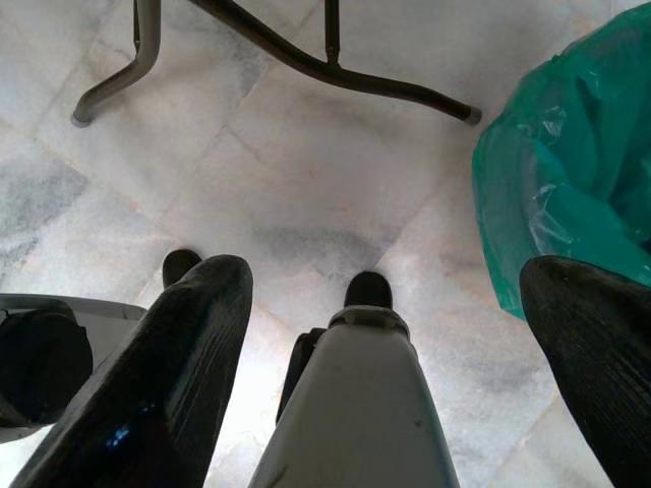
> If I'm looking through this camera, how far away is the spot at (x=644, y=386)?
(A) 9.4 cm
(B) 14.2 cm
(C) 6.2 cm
(C) 6.2 cm
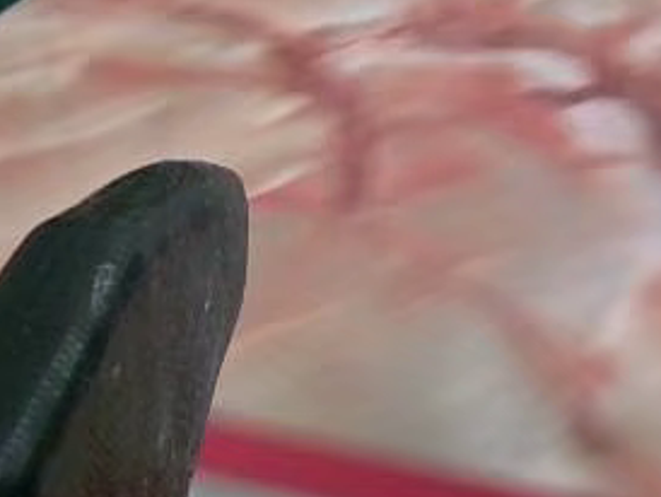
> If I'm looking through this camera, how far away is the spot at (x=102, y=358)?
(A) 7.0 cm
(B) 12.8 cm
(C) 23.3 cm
(A) 7.0 cm
